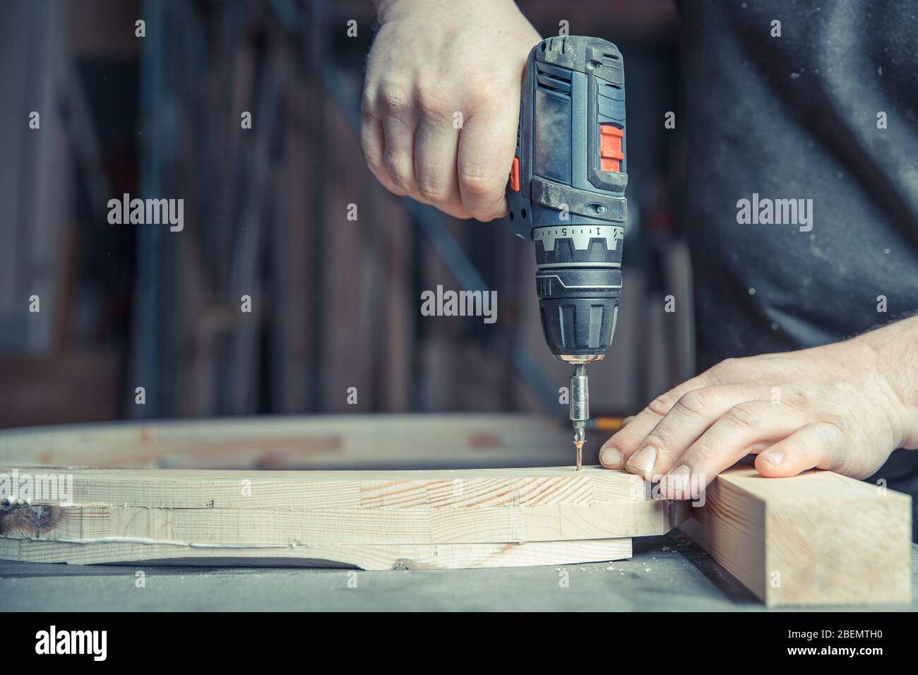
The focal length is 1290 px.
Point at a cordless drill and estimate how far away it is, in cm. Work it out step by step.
Pixel: (573, 198)
Endpoints: (569, 37), (580, 467)
Apparent size = √((580 - 569)² + (467 - 37)²) = 430 px
Actual size ≈ 26.2 cm
Depth = focal length · actual size / apparent size = 1290 · 26.2 / 430 = 78.6 cm
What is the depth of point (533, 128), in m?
0.80
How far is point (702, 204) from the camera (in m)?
0.99
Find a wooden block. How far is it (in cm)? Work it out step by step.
Pixel: (808, 536)
Endpoints: (692, 515), (909, 556)
Apparent size = √((909 - 692)² + (556 - 515)²) = 221 px
Actual size ≈ 10.9 cm
Depth = focal length · actual size / apparent size = 1290 · 10.9 / 221 = 63.6 cm
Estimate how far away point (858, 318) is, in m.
0.91
